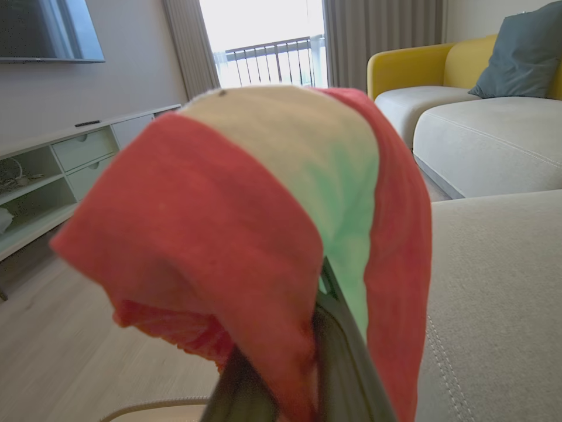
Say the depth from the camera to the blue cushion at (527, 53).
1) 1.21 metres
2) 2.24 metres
1) 1.21 metres

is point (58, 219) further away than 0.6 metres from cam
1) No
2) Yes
2) Yes

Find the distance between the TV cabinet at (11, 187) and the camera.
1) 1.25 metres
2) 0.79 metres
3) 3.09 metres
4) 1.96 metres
1) 1.25 metres

